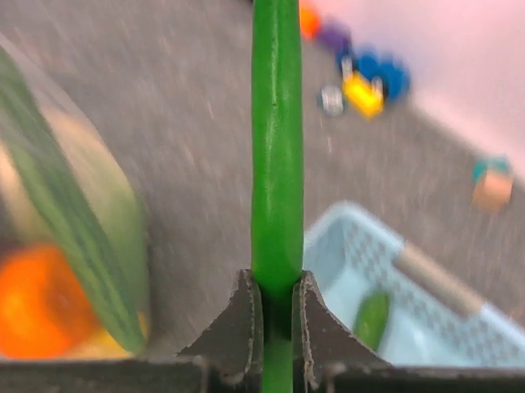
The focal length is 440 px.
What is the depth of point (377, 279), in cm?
41.2
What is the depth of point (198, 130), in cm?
50.6
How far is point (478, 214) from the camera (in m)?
0.490
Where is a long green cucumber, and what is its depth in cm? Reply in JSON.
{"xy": [54, 192], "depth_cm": 26.3}
